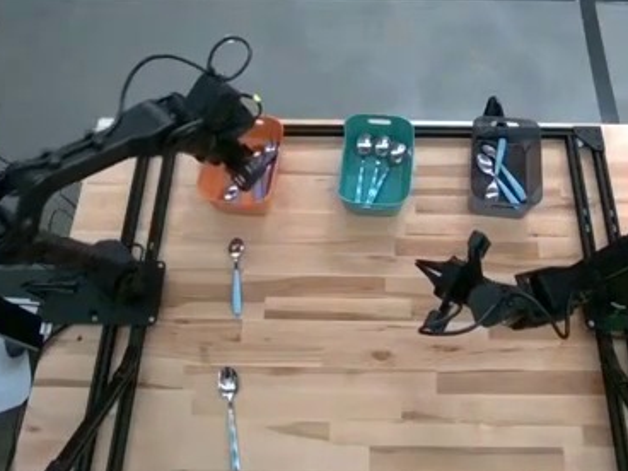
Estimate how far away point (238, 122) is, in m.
0.907
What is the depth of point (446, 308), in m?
0.895
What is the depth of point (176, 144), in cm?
79.6
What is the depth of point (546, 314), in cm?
80.8
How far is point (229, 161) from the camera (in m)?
0.947
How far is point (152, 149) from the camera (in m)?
0.778
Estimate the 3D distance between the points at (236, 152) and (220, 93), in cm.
14.1
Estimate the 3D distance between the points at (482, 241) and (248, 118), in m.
0.437
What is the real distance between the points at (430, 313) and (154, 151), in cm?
49.0
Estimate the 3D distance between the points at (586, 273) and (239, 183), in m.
0.562
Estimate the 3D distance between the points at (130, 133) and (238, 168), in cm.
20.7
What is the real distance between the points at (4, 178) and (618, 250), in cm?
79.7
